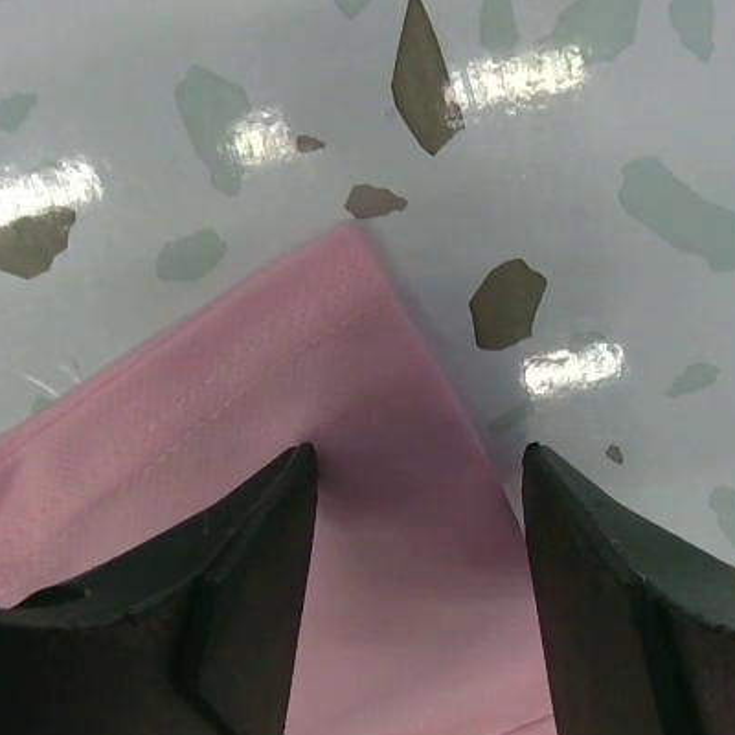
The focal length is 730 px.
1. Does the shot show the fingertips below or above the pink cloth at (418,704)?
In the shot, the fingertips are above the pink cloth at (418,704).
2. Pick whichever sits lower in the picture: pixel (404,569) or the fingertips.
Pixel (404,569) is lower in the picture.
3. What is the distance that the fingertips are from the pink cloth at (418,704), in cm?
Distance is 6.6 cm.
